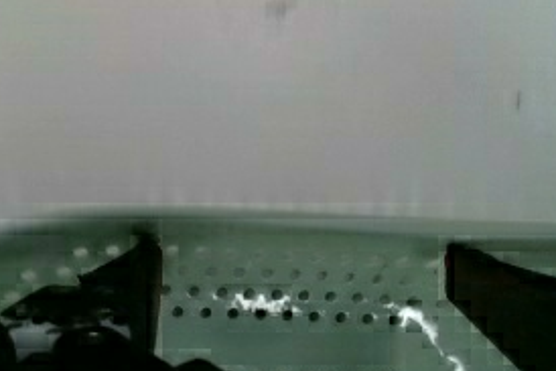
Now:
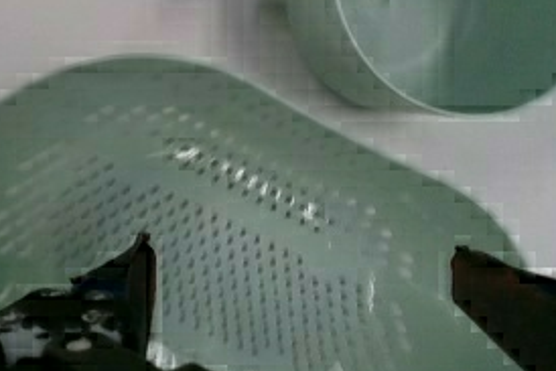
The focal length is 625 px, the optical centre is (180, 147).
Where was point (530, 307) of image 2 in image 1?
on the gripper
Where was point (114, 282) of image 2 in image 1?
on the gripper
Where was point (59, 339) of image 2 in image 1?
on the gripper
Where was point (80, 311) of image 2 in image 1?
on the gripper
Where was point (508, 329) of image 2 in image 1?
on the gripper
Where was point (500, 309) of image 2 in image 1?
on the gripper
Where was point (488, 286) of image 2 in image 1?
on the gripper
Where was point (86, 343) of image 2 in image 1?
on the gripper
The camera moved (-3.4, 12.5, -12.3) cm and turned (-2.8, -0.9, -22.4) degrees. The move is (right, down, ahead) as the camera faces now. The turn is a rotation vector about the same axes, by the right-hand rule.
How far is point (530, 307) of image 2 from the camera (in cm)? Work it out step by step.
Same point in image 1: it moves with the camera, so can't triangulate
Depth ≈ 13.6 cm
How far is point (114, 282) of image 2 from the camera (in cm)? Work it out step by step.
Same point in image 1: it moves with the camera, so can't triangulate
Depth ≈ 12.7 cm
